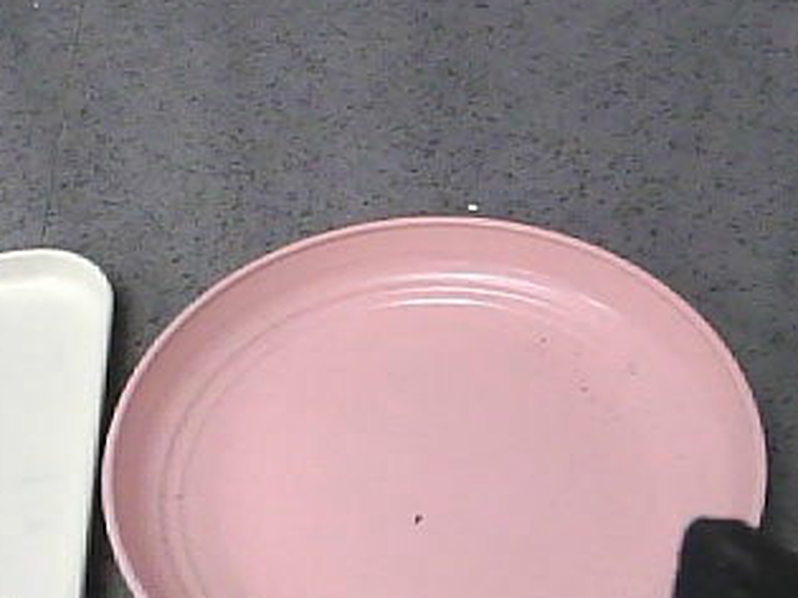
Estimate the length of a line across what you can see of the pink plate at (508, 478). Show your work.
True size: about 19.6 cm
Edge pixels: (105, 478), (763, 478)
Apparent size = 763 - 105 = 658 px
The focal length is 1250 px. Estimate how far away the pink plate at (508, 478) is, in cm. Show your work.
Distance = focal length * true size / apparent size = 1250 * 19.6 / 658 = 37.2 cm
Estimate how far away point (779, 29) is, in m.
0.58
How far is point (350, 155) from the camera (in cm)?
54.3
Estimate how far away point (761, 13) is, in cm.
58.7
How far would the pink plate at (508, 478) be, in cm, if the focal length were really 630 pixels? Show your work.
Distance = focal length * true size / apparent size = 630 * 19.6 / 658 = 18.8 cm
